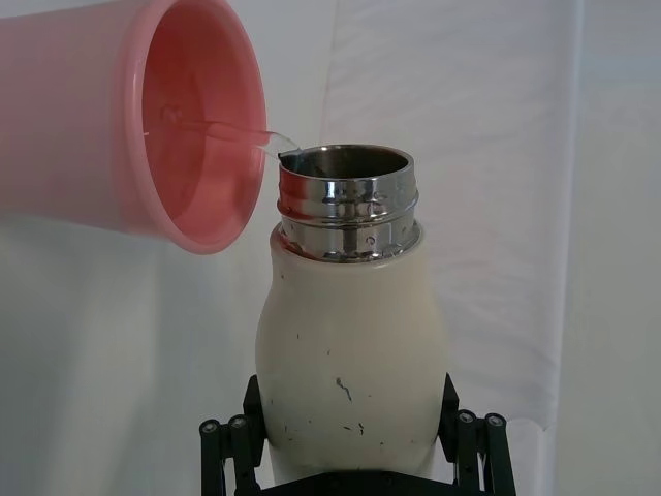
Q1. In terms of depth, which comes first from the camera: the surface at column 359, row 135 or the surface at column 135, row 334?
[1] the surface at column 359, row 135
[2] the surface at column 135, row 334
A1. [2]

Q2. Which object has the greater depth, the surface at column 397, row 249 or the surface at column 132, row 415?
[1] the surface at column 397, row 249
[2] the surface at column 132, row 415
A2. [2]

Q3. Distance of the surface at column 57, row 118 from the lens?
[1] 1.1 inches
[2] 3.2 inches
[3] 1.5 inches
[4] 2.2 inches
A3. [2]

Q4. Report the depth value at the surface at column 348, row 20.
[1] 13.3 inches
[2] 20.2 inches
[3] 8.8 inches
A4. [2]

Q5. the depth at the surface at column 187, row 304?
[1] 9.9 inches
[2] 4.8 inches
A5. [1]

